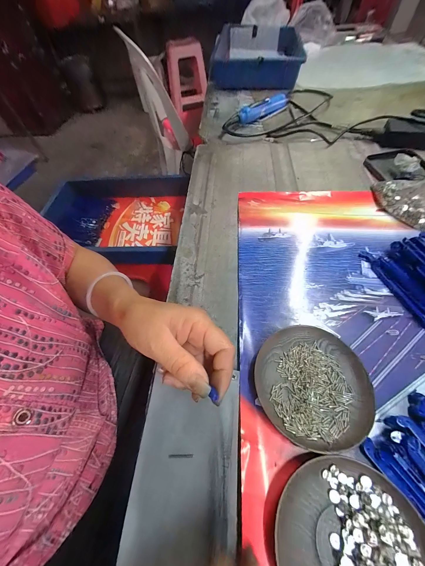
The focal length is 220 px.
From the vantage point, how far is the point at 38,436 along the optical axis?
0.673ft

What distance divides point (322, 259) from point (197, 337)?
24.4 cm

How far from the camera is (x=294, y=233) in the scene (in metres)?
0.360

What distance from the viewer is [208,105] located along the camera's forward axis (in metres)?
0.671

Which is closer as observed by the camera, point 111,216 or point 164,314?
point 164,314

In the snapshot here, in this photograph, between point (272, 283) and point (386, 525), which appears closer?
point (386, 525)

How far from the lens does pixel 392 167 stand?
43.7 cm

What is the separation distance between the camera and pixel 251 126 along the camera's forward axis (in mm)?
583

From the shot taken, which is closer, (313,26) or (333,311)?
(333,311)

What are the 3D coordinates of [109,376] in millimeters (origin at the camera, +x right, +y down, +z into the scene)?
(-152, 139, 326)

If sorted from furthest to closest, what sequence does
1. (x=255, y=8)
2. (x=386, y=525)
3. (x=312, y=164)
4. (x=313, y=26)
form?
(x=313, y=26)
(x=255, y=8)
(x=312, y=164)
(x=386, y=525)

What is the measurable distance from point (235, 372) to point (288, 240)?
0.734ft

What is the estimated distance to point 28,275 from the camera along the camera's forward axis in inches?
8.32

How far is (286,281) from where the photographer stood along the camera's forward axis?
12.34 inches

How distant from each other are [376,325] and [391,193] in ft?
0.839

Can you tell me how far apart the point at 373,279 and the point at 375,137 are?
1.354 ft

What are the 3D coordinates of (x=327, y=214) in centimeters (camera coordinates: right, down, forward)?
(20.2, -12.1, 38.6)

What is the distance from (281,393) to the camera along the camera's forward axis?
9.02 inches

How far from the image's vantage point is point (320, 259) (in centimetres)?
33.4

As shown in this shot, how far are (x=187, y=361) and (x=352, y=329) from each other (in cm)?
21.6

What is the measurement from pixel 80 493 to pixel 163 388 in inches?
5.95

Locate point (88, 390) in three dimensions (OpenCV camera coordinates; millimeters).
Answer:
(-166, 144, 293)

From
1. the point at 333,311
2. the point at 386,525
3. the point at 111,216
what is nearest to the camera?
the point at 386,525
